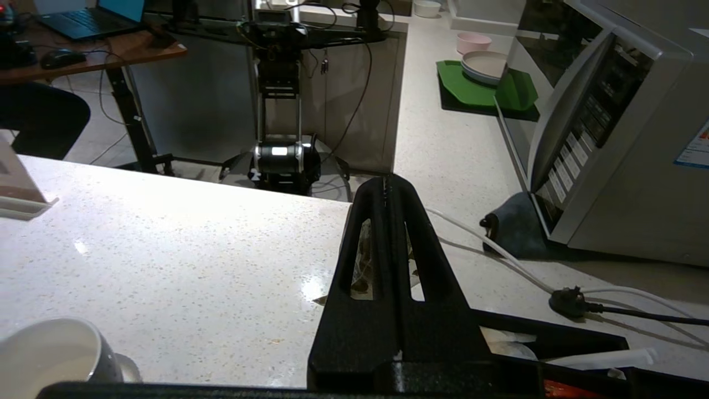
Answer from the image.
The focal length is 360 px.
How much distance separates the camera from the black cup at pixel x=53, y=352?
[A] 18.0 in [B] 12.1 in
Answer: B
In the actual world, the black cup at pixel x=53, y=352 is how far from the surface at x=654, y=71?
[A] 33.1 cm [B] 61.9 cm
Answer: B
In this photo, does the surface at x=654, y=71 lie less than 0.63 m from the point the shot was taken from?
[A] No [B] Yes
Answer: B
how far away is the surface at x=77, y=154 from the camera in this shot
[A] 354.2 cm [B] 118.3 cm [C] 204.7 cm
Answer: C
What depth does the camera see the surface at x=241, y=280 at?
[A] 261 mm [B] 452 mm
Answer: B
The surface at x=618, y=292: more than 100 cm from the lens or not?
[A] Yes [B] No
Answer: B
